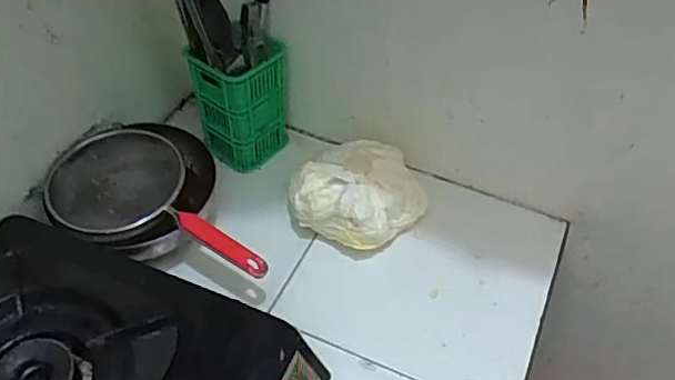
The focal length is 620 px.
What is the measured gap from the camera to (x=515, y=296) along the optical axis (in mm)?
764

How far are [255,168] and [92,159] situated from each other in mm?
224

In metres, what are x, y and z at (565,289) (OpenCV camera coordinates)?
(0.352, 0.154, 0.948)

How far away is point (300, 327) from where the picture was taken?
2.422ft

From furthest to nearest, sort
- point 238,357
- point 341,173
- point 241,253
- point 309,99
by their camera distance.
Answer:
point 309,99, point 341,173, point 241,253, point 238,357

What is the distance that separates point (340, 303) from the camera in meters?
0.75

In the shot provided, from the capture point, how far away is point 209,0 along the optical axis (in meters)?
0.70

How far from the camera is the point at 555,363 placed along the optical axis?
1.06 metres

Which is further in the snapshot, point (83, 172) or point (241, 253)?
point (83, 172)

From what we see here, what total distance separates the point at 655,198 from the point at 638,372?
0.39m

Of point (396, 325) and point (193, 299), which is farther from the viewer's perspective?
point (396, 325)

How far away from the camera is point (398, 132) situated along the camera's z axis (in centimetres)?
87.6

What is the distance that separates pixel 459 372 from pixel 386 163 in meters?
0.27

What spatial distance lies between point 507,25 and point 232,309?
0.42 meters

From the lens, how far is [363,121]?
0.88 metres

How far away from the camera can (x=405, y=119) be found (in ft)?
2.80

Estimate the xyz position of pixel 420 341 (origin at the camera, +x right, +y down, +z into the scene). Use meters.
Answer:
(0.097, 0.178, 0.726)

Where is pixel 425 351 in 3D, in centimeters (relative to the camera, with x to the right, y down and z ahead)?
(10.3, 18.8, 71.8)

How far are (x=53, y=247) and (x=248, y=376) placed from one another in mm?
251

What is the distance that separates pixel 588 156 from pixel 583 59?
0.15 meters

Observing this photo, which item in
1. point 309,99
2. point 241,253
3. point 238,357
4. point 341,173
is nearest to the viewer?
point 238,357

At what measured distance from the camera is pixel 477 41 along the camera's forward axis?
2.367ft

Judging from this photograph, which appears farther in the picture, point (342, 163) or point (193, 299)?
point (342, 163)
